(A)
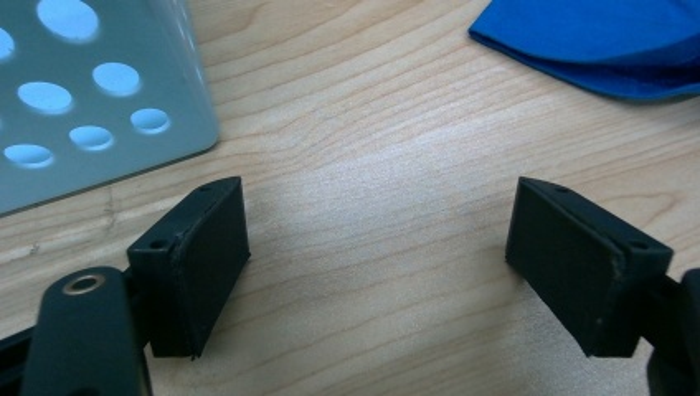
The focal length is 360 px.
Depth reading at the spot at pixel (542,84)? 0.129m.
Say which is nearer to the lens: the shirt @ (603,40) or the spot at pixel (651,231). The spot at pixel (651,231).
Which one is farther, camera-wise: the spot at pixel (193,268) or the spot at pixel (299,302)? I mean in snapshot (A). The spot at pixel (299,302).
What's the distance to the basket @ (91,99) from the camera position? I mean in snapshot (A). 0.083m.
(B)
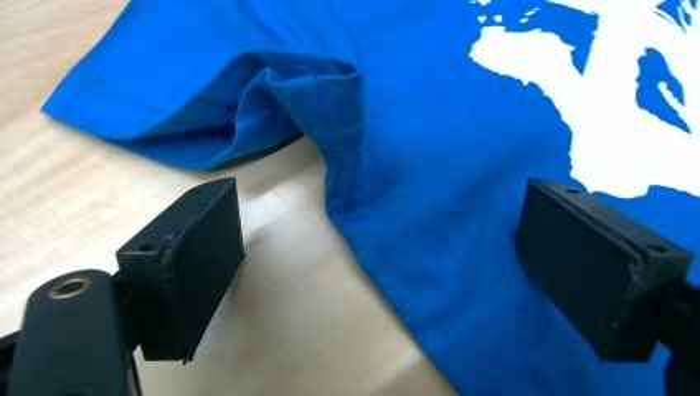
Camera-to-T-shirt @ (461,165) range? 0.100m.
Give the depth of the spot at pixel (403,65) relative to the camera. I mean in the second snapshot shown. 0.120m.
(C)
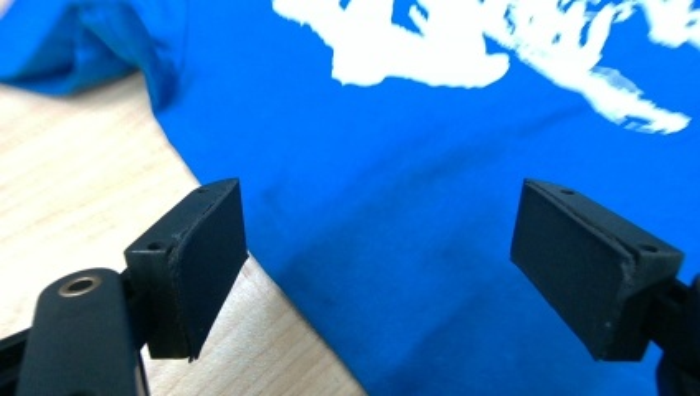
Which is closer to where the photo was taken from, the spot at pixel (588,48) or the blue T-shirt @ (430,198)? The blue T-shirt @ (430,198).
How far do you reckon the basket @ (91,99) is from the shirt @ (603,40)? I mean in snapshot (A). 0.172m.
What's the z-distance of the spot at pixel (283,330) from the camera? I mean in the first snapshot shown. 0.093m.
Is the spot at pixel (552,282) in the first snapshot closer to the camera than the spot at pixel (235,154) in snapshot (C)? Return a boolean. True
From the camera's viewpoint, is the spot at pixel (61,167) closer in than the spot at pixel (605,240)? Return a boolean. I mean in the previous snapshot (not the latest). False
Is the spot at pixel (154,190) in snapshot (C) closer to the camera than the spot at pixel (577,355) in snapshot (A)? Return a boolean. False
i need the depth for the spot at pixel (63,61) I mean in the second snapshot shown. 0.133m.
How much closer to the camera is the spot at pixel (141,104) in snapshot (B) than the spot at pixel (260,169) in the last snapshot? 0.023m.
